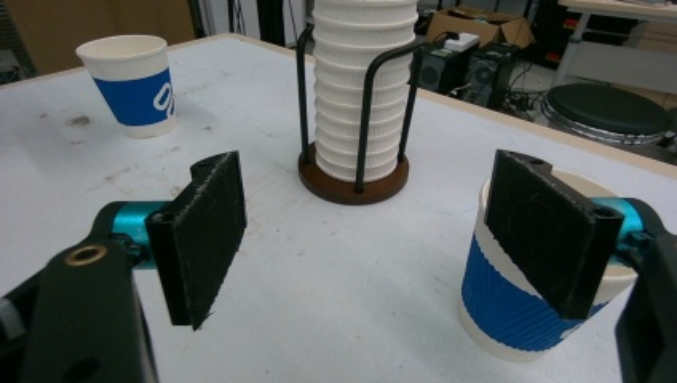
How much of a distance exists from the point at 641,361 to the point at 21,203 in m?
0.403

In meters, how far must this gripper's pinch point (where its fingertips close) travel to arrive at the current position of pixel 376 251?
0.156

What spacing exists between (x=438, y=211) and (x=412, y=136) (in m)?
0.128

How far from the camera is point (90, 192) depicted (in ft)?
1.015

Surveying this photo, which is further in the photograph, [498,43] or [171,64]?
[498,43]

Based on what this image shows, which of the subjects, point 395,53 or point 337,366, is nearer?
point 337,366

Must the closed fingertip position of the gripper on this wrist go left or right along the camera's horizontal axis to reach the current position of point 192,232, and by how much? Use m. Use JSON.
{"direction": "left", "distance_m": 0.041}

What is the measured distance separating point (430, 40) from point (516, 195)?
2.779 meters

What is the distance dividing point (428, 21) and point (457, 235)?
3062 mm

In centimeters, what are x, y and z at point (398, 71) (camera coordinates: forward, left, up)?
(25.8, -4.4, 8.9)

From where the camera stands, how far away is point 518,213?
3.66 inches

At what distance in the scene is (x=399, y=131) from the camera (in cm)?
30.5

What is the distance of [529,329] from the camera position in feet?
0.569

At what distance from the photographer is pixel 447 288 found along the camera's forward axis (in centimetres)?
23.7

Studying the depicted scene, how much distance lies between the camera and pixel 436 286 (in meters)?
0.238

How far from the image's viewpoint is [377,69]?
9.69 inches

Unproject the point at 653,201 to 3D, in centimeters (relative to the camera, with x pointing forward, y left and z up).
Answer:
(31.4, -28.7, -1.0)

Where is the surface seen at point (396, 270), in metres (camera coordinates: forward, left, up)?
(0.249, -0.042, -0.057)

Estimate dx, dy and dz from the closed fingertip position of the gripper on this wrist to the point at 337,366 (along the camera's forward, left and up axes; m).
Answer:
(0.082, 0.009, -0.092)

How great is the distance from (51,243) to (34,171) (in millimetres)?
118

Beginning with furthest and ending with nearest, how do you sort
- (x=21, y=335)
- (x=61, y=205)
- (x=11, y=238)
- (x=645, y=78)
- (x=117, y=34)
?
1. (x=117, y=34)
2. (x=645, y=78)
3. (x=61, y=205)
4. (x=11, y=238)
5. (x=21, y=335)

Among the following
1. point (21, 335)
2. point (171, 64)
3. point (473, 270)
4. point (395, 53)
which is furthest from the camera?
point (171, 64)

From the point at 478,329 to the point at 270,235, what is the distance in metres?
0.159

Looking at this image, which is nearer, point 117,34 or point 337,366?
point 337,366

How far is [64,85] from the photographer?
49.4 centimetres

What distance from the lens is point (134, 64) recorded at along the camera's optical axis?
0.333m

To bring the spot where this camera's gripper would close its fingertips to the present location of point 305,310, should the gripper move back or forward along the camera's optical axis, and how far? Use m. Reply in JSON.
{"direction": "forward", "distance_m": 0.110}
